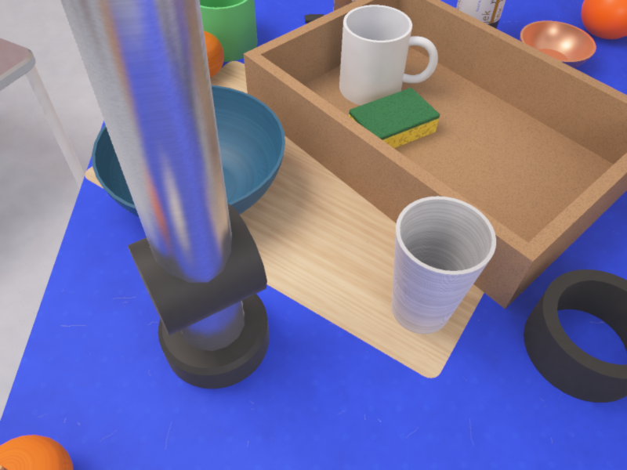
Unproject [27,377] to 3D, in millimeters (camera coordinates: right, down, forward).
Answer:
(-236, 118, 442)

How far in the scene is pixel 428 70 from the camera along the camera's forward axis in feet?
2.10

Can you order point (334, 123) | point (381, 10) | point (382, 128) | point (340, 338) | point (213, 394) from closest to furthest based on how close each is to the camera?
point (213, 394) < point (340, 338) < point (334, 123) < point (382, 128) < point (381, 10)

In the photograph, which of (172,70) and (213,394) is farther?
(213,394)

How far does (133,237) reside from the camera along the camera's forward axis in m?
0.53

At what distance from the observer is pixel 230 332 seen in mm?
413

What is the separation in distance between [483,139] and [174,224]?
0.45 m

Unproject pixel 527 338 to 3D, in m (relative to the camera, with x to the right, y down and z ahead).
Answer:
(0.184, 0.089, 0.461)

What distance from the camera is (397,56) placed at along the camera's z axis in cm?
61.2

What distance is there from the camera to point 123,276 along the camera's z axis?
0.51 meters

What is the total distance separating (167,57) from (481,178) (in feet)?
1.47

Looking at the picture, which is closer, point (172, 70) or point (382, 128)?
point (172, 70)

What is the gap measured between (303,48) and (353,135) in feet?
0.59

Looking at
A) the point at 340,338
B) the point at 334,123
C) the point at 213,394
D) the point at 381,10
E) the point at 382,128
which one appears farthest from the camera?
the point at 381,10

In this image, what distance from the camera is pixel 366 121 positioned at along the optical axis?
60.1 cm

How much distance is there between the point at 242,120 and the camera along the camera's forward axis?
0.59 m

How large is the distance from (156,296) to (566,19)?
75.6 centimetres

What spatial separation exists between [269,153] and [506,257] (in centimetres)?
25.8

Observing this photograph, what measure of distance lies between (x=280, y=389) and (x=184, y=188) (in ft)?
0.75

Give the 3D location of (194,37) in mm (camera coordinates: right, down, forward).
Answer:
(-48, -80, 217)

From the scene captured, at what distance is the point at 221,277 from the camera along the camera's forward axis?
1.149ft

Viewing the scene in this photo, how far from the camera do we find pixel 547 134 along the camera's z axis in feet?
2.08

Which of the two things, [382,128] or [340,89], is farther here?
[340,89]
